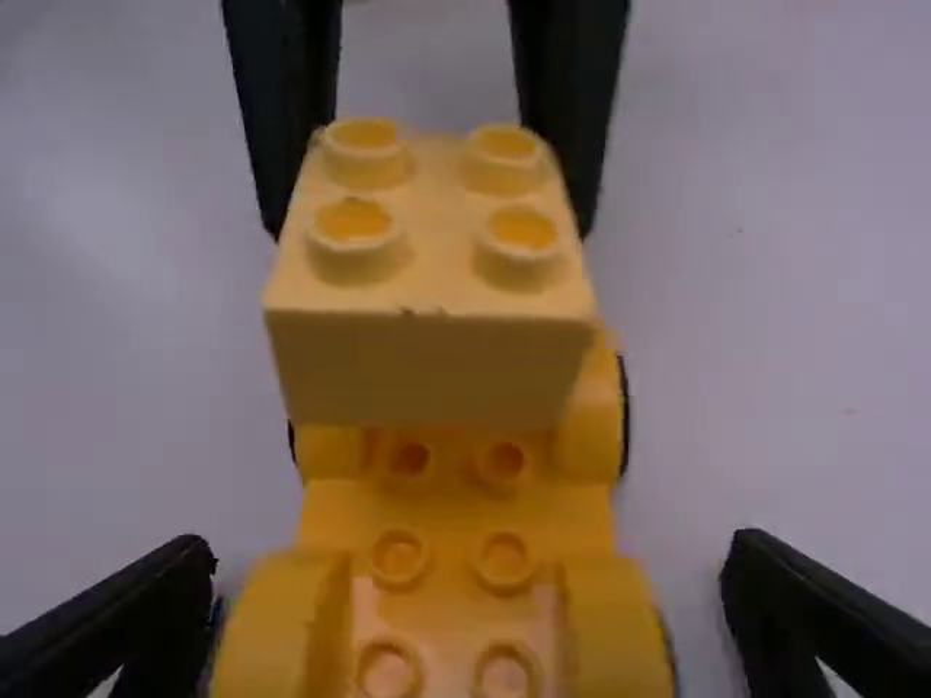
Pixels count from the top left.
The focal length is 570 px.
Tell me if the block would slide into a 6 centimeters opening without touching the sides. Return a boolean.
True
